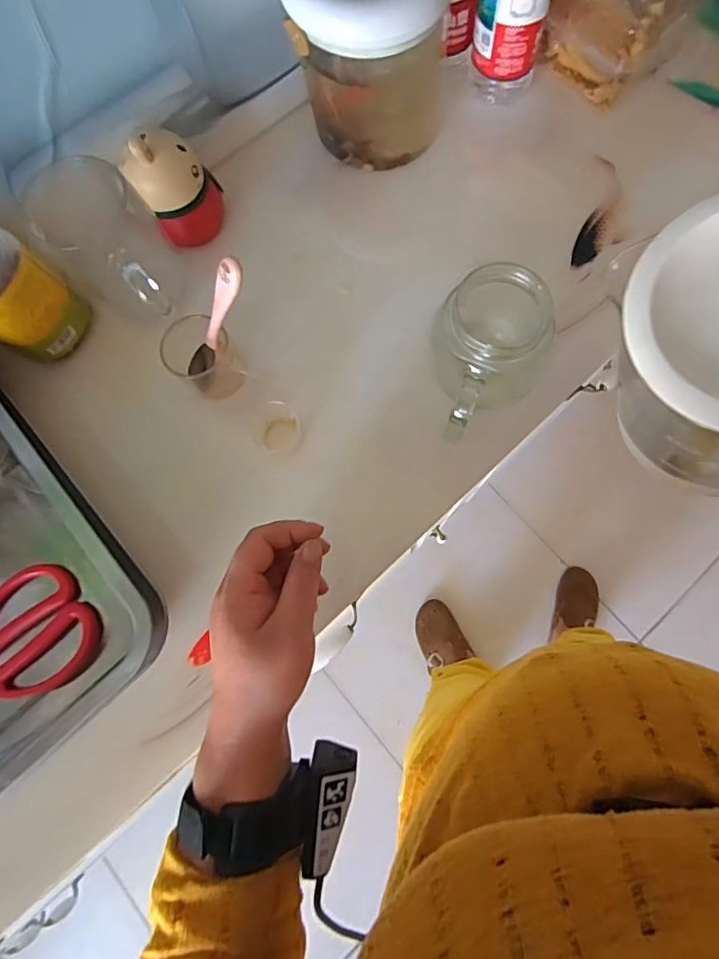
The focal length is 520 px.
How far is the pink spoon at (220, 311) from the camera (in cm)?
41.1
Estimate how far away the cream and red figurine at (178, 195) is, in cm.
44.6
